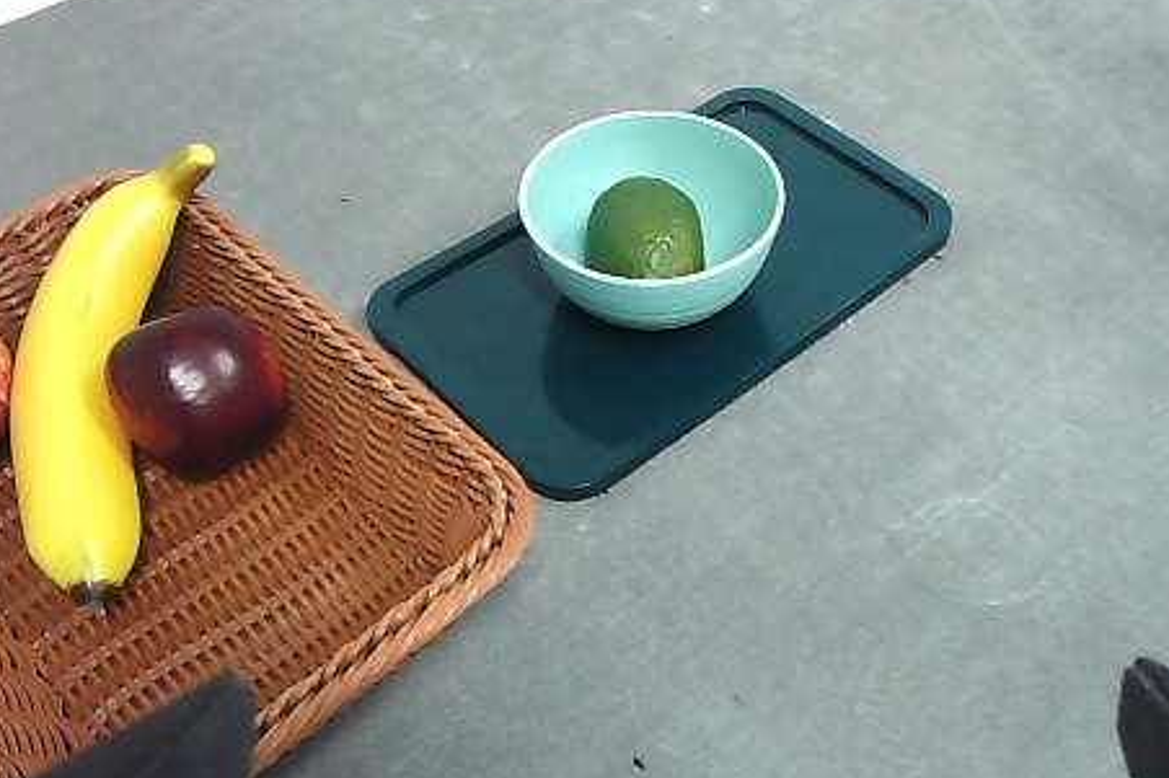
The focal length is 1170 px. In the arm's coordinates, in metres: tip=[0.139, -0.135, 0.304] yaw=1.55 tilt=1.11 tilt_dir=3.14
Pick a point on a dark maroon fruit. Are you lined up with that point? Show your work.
Dark maroon fruit: at (195, 389)
Spot straight below the gripper: below the picture
Gap right in the picture ≈ -0.193 m
Gap up in the picture ≈ 0.247 m
Picture right, in the arm's axes = (cos(yaw), sin(yaw)) = (cos(1.55), sin(1.55)) = (0.021, 1.000)
Picture up, in the arm's axes = (-sin(yaw), cos(yaw)) = (-1.000, 0.021)
Move = gap right × picture right + gap up × picture up = -0.193 × (0.021, 1.000) + 0.247 × (-1.000, 0.021) = (-0.251, -0.188) m
New position = tip + move = (0.139, -0.135) + (-0.251, -0.188) = (-0.112, -0.323) m
Distance to move = √((-0.251)² + (-0.188)²) = 0.314 m
Lined up (within 0.02 m)? 0.314 ≥ 0.02, so no
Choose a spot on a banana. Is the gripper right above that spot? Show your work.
Banana: at (78, 394)
Spot straight below the gripper: below the picture
Gap right in the picture ≈ -0.244 m
Gap up in the picture ≈ 0.256 m
Picture right, in the arm's axes = (cos(yaw), sin(yaw)) = (cos(1.55), sin(1.55)) = (0.021, 1.000)
Picture up, in the arm's axes = (-sin(yaw), cos(yaw)) = (-1.000, 0.021)
Move = gap right × picture right + gap up × picture up = -0.244 × (0.021, 1.000) + 0.256 × (-1.000, 0.021) = (-0.261, -0.239) m
New position = tip + move = (0.139, -0.135) + (-0.261, -0.239) = (-0.122, -0.374) m
Distance to move = √((-0.261)² + (-0.239)²) = 0.354 m
Lined up (within 0.02 m)? 0.354 ≥ 0.02, so no
